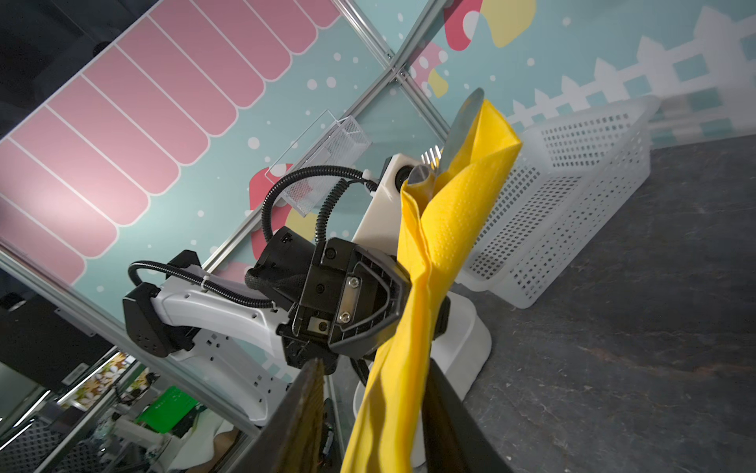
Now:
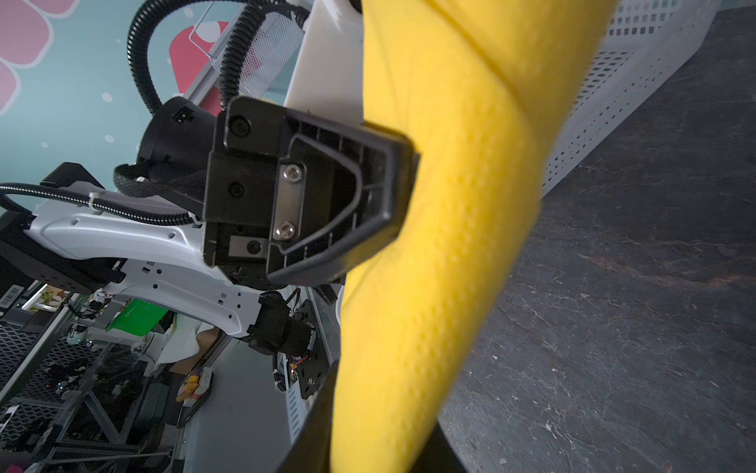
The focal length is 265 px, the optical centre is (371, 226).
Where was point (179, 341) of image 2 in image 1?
[194, 446]
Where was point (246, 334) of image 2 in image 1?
[267, 420]
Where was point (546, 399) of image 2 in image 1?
out of view
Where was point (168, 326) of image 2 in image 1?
[186, 430]
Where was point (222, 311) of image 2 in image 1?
[254, 394]
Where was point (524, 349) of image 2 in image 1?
[536, 448]
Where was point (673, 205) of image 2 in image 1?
[653, 299]
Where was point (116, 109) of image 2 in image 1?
[204, 222]
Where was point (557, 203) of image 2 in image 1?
[555, 299]
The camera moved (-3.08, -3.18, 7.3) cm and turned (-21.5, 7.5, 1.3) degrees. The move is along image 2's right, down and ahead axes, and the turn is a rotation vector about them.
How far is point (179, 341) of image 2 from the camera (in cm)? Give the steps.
In image 1: (194, 446)
Lens distortion: small, but non-square pixels can throw off triangulation
Depth ≈ 86.0 cm
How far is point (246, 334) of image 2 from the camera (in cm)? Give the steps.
In image 1: (267, 420)
Lens distortion: small, but non-square pixels can throw off triangulation
Depth ≈ 42.4 cm
